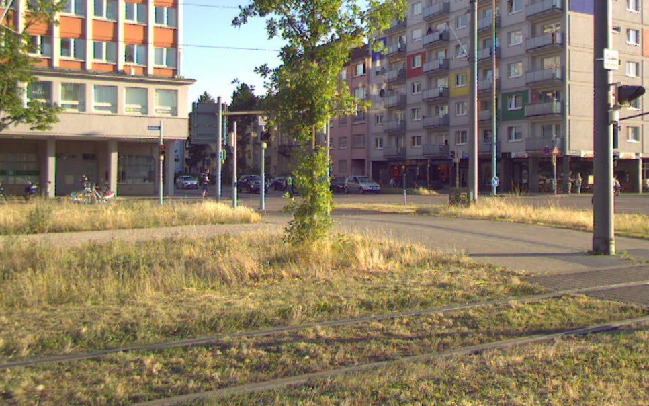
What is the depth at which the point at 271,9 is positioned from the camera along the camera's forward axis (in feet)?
32.0

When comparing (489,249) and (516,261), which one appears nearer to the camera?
(516,261)

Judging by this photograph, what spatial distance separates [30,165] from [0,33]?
34.4ft

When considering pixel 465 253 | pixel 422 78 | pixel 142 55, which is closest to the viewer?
pixel 465 253

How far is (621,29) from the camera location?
2257 inches

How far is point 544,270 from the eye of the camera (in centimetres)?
951

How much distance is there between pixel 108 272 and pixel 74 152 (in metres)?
44.2

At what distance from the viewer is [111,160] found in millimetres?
47513

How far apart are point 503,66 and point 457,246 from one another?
52405mm

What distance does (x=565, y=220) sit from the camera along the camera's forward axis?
16.6 meters

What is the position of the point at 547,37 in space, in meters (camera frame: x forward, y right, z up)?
(53.94, 18.63, 13.20)

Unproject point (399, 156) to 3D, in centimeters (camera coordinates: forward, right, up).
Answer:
(7499, 857, 512)

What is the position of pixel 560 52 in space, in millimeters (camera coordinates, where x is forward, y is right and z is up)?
(54087, 19721, 12024)

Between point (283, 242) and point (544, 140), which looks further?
point (544, 140)

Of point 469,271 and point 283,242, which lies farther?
point 283,242

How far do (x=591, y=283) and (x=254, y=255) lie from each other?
16.2 ft

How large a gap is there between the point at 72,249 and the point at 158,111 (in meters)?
37.2

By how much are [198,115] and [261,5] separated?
32.0 metres

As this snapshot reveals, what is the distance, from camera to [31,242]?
11.7 meters

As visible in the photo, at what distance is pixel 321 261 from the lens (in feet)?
32.0

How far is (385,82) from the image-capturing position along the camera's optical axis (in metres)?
76.8

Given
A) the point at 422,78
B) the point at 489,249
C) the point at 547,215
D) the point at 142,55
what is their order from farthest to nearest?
the point at 422,78, the point at 142,55, the point at 547,215, the point at 489,249

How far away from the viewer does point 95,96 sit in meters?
45.0
